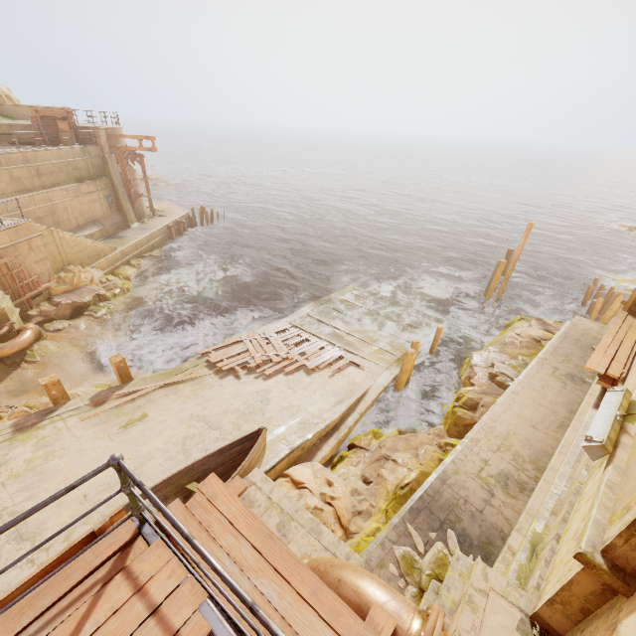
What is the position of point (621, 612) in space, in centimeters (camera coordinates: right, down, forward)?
(258, 251, 271)

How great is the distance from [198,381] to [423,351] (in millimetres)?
10833

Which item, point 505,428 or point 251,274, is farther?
point 251,274

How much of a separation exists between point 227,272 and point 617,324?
71.5 feet

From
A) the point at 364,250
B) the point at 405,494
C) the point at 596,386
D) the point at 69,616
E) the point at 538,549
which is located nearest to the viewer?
the point at 69,616

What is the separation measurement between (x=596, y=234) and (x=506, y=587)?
53.7 m

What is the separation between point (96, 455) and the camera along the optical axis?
8211 millimetres

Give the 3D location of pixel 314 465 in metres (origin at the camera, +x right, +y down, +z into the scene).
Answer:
(-0.10, 4.10, 8.84)

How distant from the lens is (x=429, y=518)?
20.9ft

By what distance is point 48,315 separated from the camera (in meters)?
15.7

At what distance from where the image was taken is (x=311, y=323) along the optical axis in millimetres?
17641

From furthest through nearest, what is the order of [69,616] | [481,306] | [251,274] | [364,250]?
[364,250], [251,274], [481,306], [69,616]

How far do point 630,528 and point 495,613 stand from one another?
2155mm

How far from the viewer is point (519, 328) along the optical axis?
16469 mm

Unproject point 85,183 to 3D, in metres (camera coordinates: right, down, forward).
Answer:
(-15.92, -9.24, 21.81)

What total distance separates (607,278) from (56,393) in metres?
36.6

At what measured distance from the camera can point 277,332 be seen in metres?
16.0

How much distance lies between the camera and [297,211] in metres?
44.4

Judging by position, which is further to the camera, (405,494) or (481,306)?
(481,306)

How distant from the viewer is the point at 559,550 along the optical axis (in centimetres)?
425

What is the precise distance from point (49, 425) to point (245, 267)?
62.5 ft

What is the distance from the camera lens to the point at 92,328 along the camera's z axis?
16.3 metres
